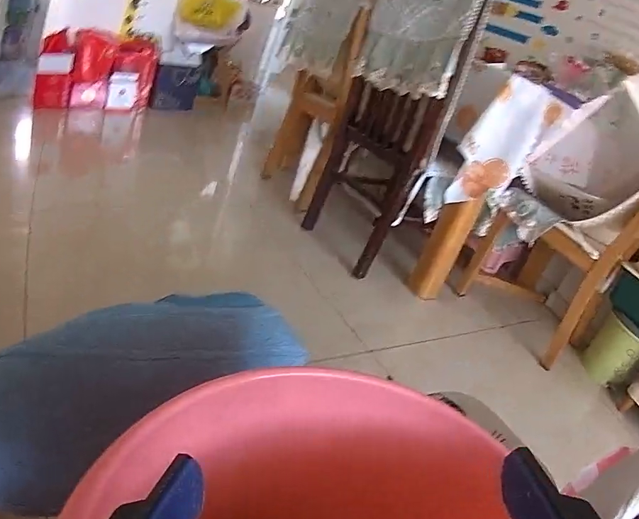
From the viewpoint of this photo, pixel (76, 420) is 20.5 centimeters away.
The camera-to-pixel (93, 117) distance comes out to 220.2 centimeters.
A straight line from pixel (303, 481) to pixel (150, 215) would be 135.3 centimeters long.
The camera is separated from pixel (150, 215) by 140.7 centimeters.
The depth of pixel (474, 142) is 109.8 centimeters.
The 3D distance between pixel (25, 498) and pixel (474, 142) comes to 117.9 centimeters.
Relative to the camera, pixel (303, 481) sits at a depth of 20.9 centimeters.
